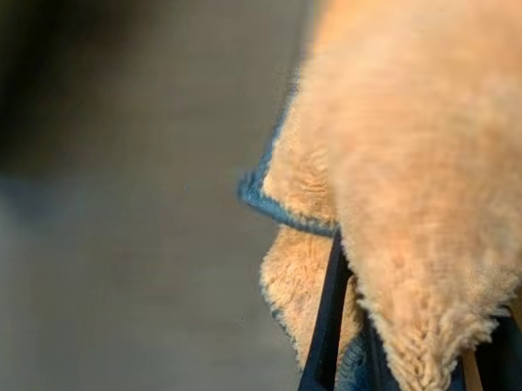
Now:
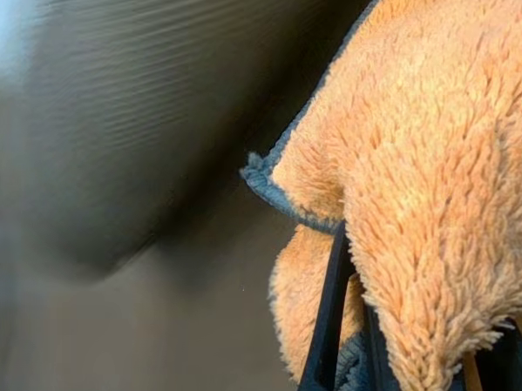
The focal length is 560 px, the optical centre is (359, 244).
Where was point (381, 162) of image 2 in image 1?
moved
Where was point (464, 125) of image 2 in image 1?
moved
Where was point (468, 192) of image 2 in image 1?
moved
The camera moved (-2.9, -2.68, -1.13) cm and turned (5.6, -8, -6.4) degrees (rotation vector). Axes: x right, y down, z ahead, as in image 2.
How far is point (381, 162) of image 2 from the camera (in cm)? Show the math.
Match in image 1: it moved, so can't triangulate
Depth ≈ 9.5 cm
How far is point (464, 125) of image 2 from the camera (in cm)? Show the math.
Match in image 1: it moved, so can't triangulate
Depth ≈ 8.9 cm
